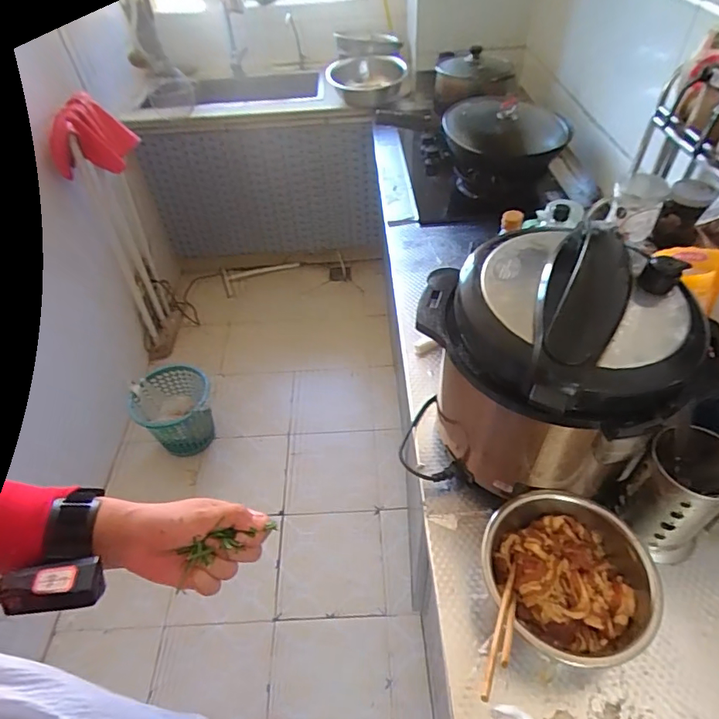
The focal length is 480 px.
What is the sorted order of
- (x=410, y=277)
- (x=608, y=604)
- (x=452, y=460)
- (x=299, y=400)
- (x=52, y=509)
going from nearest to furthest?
(x=52, y=509) → (x=608, y=604) → (x=452, y=460) → (x=410, y=277) → (x=299, y=400)

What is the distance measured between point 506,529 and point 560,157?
113.5 cm

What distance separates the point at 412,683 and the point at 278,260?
198.7 centimetres

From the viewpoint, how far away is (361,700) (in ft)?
3.98

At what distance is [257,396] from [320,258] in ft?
2.95

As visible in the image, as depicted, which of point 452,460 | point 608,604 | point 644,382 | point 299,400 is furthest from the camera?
point 299,400

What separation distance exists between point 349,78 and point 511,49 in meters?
0.66

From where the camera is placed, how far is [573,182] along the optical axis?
4.434ft

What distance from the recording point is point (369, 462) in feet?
5.59

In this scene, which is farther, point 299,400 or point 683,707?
point 299,400

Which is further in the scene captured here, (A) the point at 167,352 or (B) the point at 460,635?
(A) the point at 167,352

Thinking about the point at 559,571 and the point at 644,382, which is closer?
the point at 644,382

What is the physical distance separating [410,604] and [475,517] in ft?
2.59

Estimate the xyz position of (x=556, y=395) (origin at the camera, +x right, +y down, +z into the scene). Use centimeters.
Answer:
(20.3, 3.7, 49.3)

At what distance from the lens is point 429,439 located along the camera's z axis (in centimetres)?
81.5

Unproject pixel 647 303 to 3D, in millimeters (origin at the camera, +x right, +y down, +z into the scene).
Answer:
(347, -67, 577)

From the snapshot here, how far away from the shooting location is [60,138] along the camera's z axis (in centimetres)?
144.8

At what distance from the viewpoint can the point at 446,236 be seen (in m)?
1.22

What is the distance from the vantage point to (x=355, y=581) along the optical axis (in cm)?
141.9

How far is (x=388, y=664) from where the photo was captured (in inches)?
49.42

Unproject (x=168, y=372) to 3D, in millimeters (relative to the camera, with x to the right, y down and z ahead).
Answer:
(-689, 46, 1727)

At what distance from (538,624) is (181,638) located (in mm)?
1136

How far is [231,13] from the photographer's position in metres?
2.22
